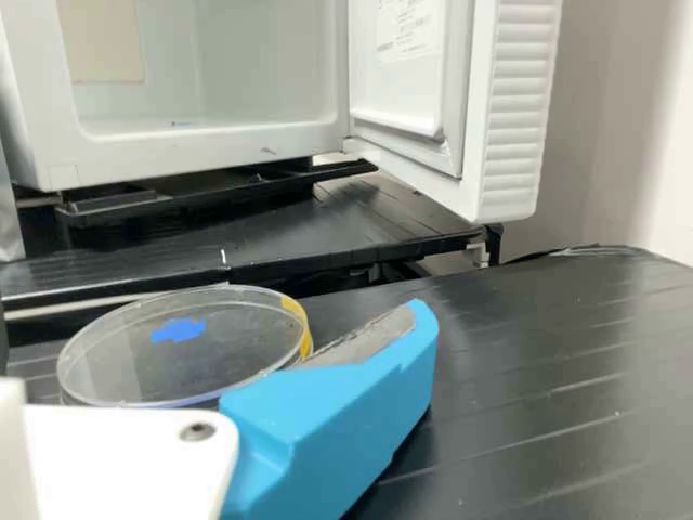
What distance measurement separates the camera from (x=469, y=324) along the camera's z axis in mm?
210

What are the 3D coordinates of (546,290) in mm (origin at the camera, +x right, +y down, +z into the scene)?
(98, 16, 238)

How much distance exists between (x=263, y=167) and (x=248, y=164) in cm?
6.1

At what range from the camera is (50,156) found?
33.6cm

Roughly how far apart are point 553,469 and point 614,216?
0.789ft

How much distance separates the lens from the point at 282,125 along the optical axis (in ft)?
1.57

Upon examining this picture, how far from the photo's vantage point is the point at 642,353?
183 mm

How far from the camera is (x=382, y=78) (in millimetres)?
397

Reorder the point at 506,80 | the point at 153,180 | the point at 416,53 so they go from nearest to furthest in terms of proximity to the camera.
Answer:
the point at 506,80 < the point at 416,53 < the point at 153,180

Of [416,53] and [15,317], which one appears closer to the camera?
[15,317]

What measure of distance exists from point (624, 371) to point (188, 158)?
1.183ft

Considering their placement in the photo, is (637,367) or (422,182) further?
(422,182)

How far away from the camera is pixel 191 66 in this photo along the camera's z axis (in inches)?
25.84

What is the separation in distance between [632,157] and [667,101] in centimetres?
3.8

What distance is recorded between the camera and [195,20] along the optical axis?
64.6cm

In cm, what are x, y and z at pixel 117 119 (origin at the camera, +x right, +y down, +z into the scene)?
(-27.7, -16.7, 56.8)

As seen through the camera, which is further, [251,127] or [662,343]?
[251,127]

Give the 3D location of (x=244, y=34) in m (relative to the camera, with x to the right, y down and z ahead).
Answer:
(-0.133, -0.282, 0.594)

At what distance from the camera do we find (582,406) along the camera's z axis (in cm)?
15.6

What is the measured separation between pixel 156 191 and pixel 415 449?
0.35m

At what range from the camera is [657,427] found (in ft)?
0.48

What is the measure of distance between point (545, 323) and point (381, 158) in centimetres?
25.0

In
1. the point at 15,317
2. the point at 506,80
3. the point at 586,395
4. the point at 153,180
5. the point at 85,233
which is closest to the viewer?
the point at 586,395
